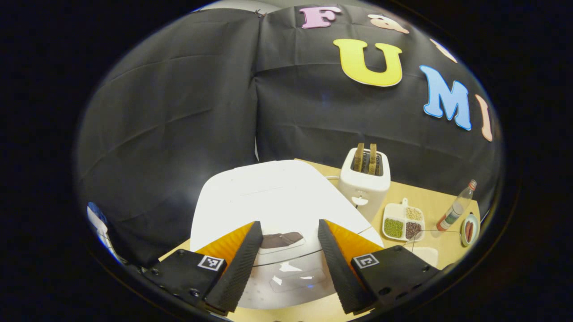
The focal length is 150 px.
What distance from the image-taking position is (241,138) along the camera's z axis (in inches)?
26.05

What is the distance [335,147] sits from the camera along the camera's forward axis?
632mm

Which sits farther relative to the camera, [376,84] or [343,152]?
[343,152]

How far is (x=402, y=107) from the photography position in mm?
385

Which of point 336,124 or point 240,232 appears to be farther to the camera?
point 336,124

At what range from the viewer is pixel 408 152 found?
44.8cm

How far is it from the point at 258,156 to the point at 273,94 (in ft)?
1.49

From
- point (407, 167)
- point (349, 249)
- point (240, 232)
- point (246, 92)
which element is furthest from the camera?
point (246, 92)

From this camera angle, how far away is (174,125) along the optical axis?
41.1 cm

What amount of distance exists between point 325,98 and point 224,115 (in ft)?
1.47

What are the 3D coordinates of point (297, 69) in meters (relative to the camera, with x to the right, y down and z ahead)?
(0.045, -0.489, 0.522)

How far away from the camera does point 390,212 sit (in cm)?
30.3

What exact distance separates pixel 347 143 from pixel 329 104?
0.687 feet

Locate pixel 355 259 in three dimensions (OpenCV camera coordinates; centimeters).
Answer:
(4.2, 6.8, 6.3)

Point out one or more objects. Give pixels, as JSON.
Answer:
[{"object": "dark button", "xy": [281, 240]}]

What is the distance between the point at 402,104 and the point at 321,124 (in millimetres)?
385

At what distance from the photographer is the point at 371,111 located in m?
0.47

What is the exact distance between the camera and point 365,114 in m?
0.49
